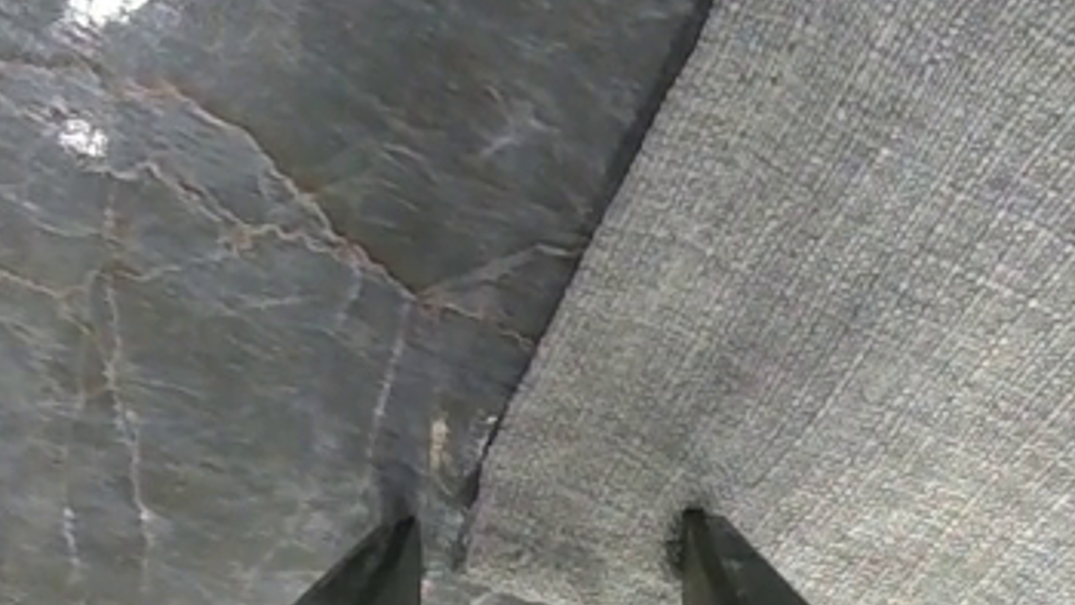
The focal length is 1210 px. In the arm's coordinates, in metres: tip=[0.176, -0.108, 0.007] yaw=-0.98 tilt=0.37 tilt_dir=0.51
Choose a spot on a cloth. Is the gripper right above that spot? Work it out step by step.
Cloth: at (1058, 259)
Going straight down, the gripper lands at: (546, 539)
Gap right in the picture ≈ 0.058 m
Gap up in the picture ≈ 0.037 m
Picture right, in the arm's axes = (cos(yaw), sin(yaw)) = (cos(-0.98), sin(-0.98)) = (0.557, -0.830)
Picture up, in the arm's axes = (-sin(yaw), cos(yaw)) = (0.830, 0.557)
Move = gap right × picture right + gap up × picture up = 0.058 × (0.557, -0.830) + 0.037 × (0.830, 0.557) = (0.063, -0.028) m
Target = tip + move = (0.176, -0.108) + (0.063, -0.028) = (0.239, -0.136) m
Length of the move = √(0.063² + (-0.028)²) = 0.069 m
Lined up (within 0.02 m)? 0.069 ≥ 0.02, so no
